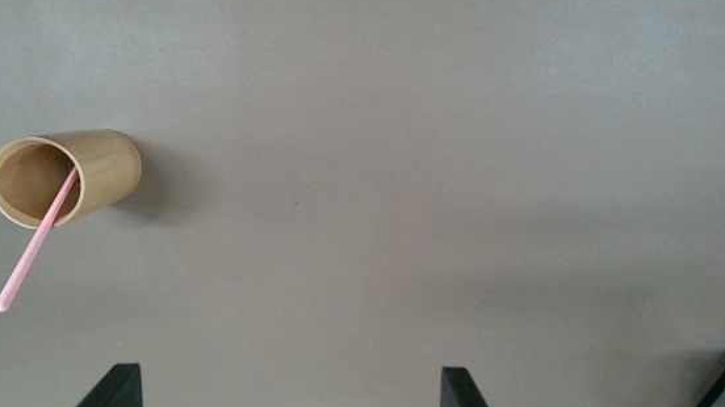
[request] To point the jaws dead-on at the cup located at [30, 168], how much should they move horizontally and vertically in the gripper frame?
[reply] Left by 26.4cm; up by 4.7cm.
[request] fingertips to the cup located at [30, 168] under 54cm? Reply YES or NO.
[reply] YES.
